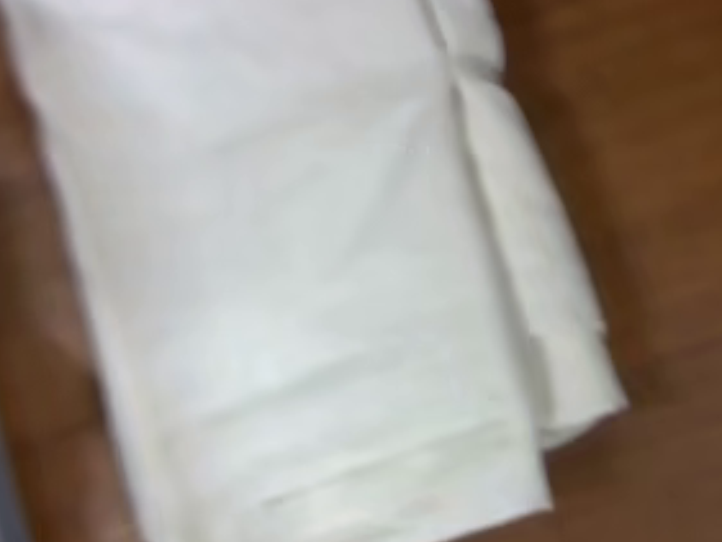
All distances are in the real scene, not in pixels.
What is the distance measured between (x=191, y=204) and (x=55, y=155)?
0.063 meters

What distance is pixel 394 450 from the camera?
27.4cm

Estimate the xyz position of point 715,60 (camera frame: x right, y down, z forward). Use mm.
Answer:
(138, -82, 312)

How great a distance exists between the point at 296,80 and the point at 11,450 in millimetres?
190

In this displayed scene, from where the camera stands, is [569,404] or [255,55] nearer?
[569,404]

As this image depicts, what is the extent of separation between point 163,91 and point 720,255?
0.704 ft

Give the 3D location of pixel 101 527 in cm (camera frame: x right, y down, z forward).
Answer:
(-10.1, 10.1, 33.7)

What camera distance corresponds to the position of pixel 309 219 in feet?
0.956

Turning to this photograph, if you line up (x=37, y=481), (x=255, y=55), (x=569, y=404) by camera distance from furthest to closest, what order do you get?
1. (x=37, y=481)
2. (x=255, y=55)
3. (x=569, y=404)

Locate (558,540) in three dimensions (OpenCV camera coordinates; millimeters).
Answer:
(73, 99, 299)

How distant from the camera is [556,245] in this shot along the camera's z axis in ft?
0.939

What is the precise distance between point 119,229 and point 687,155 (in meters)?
0.213

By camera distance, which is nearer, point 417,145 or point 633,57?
point 417,145

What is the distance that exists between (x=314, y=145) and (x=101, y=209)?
0.083 m

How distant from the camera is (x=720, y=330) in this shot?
297 millimetres

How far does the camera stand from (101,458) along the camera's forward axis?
341mm

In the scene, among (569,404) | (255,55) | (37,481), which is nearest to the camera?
(569,404)

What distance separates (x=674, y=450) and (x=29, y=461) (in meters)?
0.253

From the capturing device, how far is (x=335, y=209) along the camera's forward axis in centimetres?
29.0

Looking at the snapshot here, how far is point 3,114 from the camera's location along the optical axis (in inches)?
14.71

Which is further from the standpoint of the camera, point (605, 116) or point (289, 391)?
point (605, 116)

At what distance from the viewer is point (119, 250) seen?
310mm

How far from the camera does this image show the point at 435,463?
27.2cm
